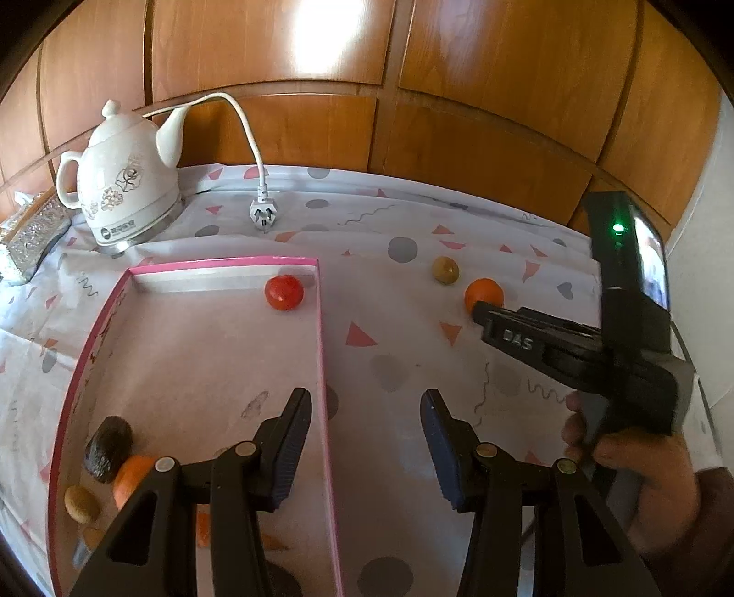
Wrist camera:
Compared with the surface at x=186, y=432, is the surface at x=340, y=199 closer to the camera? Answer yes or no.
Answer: no
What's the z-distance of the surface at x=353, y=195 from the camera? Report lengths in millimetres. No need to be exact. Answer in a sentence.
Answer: From the lens, the surface at x=353, y=195 is about 357 mm away.
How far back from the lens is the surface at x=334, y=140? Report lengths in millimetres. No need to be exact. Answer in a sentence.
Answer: The distance from the camera to the surface at x=334, y=140 is 340 mm.
